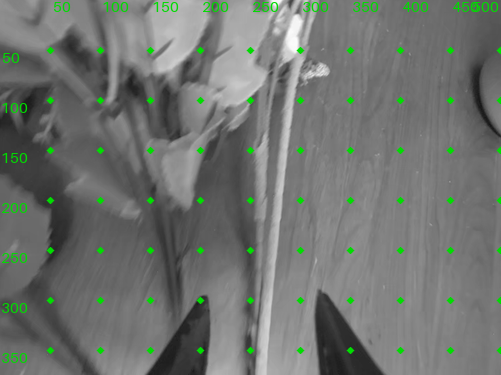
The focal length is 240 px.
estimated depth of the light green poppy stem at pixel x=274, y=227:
14 cm
